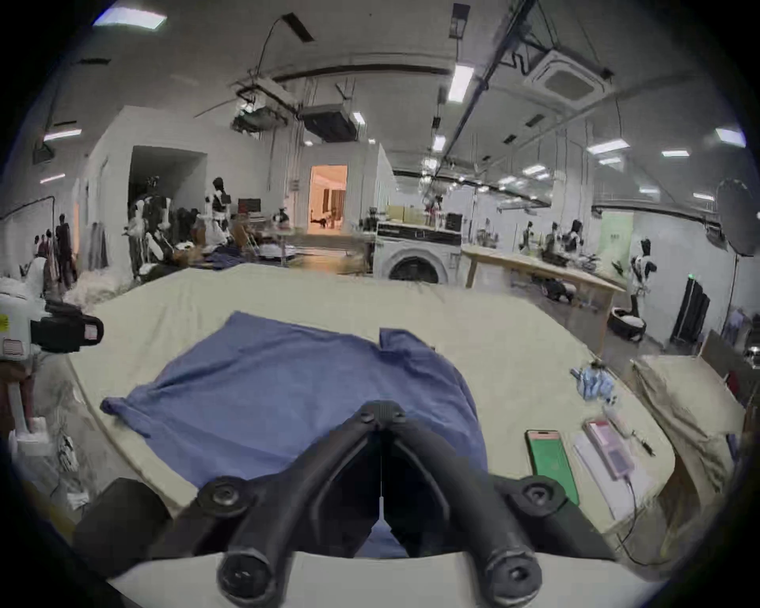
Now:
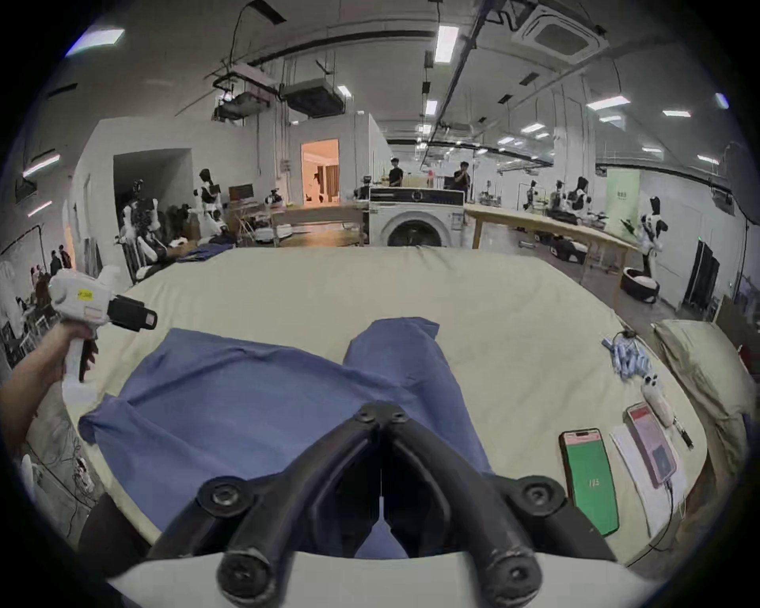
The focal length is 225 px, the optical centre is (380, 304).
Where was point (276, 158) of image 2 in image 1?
[286, 176]
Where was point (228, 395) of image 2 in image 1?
[266, 387]
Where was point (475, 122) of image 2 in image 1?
[479, 160]
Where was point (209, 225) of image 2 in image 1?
[216, 234]
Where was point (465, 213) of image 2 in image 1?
[462, 254]
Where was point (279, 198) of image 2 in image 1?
[286, 218]
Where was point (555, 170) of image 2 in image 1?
[552, 210]
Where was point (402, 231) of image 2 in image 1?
[403, 265]
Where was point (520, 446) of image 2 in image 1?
[493, 436]
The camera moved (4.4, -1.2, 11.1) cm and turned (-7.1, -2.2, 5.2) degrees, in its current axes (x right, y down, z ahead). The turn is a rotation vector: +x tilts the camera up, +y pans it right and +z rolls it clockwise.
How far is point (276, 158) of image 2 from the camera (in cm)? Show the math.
Same point in image 1: (286, 176)
Lens distortion: too large to triangulate
Depth by eye ~ 475.5 cm
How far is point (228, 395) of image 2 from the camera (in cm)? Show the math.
Same point in image 1: (266, 387)
Lens distortion: too large to triangulate
Depth by eye ~ 26.1 cm
